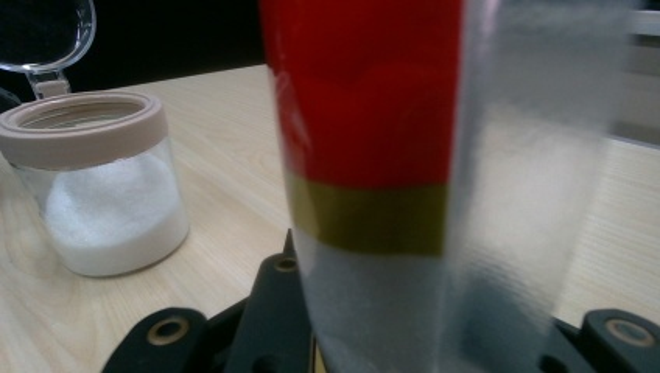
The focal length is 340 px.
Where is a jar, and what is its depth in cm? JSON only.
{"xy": [86, 143], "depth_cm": 16.1}
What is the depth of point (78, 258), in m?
0.20
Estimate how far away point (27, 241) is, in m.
0.23
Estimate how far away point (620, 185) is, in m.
0.31
